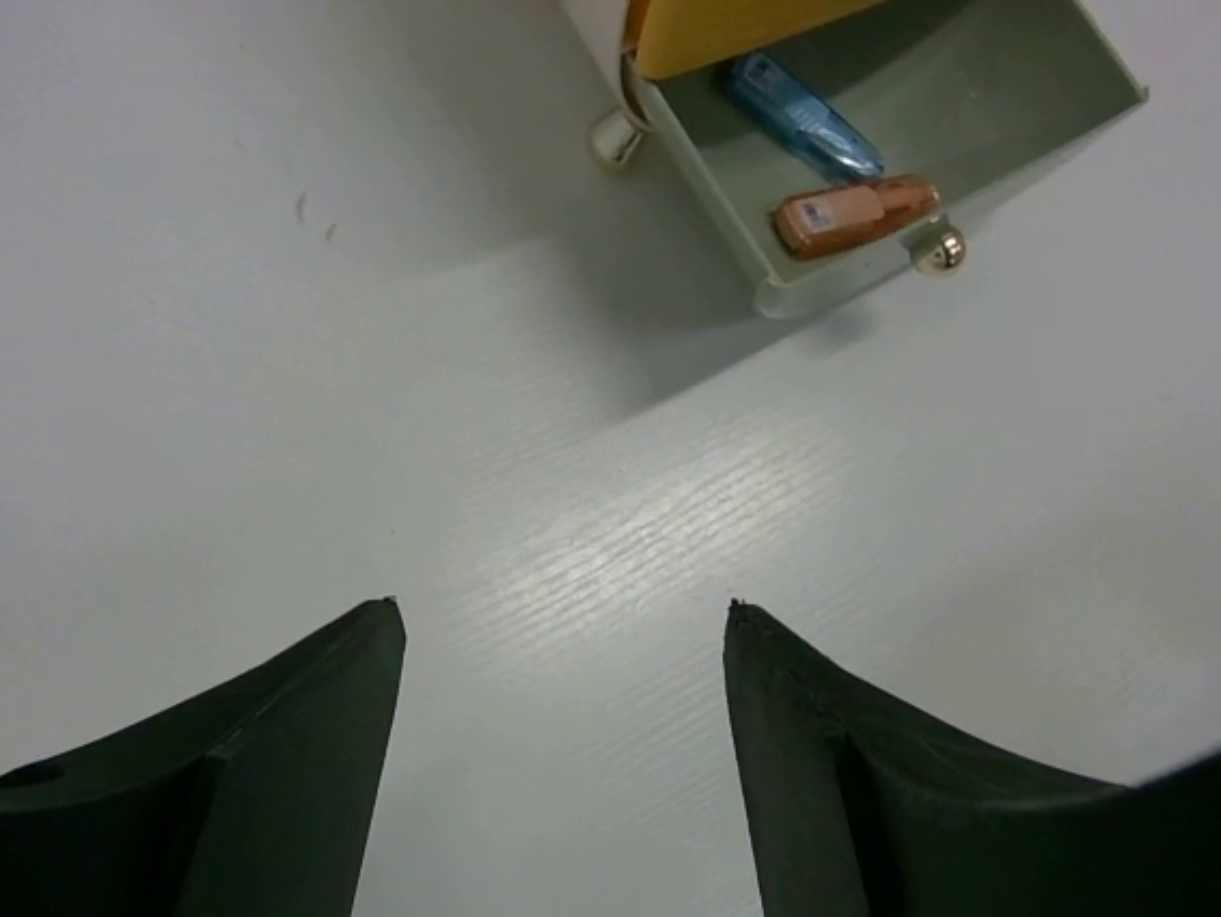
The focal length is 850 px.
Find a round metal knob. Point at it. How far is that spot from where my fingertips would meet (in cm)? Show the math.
Where the fingertips would meet: pixel (554, 624), depth ~ 14.9 cm
Round metal knob: pixel (941, 249), depth ~ 35.5 cm
Forward = object depth - fingertip depth = 35.5 - 14.9 = 20.6 cm
Right of the fingertips ~ 15.4 cm
Down from the fingertips ~ -13.2 cm
Total distance = sqrt(forward**2 + right**2 + down**2) = sqrt(20.6**2 + 15.4**2 + (-13.2)**2) = 28.9 cm
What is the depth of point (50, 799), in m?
0.066
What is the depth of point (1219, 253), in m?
0.480
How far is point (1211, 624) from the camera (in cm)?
42.0
